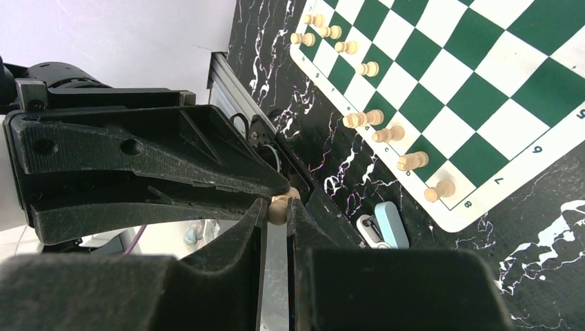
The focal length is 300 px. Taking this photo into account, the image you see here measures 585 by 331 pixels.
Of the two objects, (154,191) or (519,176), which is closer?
(154,191)

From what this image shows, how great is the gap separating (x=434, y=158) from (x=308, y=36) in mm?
231

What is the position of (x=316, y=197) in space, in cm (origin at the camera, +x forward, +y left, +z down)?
(47.8, -3.8, 4.6)

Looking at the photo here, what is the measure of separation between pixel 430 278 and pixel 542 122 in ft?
0.865

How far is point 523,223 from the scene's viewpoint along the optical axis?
248mm

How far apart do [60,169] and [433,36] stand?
0.301m

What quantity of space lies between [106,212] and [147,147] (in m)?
0.042

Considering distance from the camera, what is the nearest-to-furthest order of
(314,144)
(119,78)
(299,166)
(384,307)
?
(384,307) < (314,144) < (299,166) < (119,78)

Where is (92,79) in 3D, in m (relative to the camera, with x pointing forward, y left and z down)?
(0.200, 0.136, -0.060)

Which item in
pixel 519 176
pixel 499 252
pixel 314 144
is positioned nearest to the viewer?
pixel 519 176

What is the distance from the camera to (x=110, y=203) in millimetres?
150

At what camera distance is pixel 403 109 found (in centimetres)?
31.7

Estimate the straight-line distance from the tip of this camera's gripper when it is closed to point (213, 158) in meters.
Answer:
0.044

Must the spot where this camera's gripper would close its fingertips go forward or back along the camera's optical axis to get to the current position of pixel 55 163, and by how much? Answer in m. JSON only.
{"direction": "back", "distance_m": 0.019}

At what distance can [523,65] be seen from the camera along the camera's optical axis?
22.6 centimetres

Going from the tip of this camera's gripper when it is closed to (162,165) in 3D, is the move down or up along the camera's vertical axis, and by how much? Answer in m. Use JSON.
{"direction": "up", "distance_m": 0.019}

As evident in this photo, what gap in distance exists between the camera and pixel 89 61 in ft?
1.794

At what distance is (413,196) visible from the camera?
327mm

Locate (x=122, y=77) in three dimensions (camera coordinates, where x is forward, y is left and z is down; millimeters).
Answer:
(602, 346, -185)

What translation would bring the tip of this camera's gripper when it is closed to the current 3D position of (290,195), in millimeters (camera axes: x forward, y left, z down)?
(12, -7, -3)

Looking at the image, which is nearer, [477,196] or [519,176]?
[519,176]

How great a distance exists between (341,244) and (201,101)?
50.7 centimetres

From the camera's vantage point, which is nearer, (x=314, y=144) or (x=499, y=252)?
(x=499, y=252)

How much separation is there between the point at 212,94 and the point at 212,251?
0.704 metres

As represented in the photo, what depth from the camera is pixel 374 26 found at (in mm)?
325

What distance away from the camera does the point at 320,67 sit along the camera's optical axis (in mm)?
407

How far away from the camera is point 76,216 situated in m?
0.146
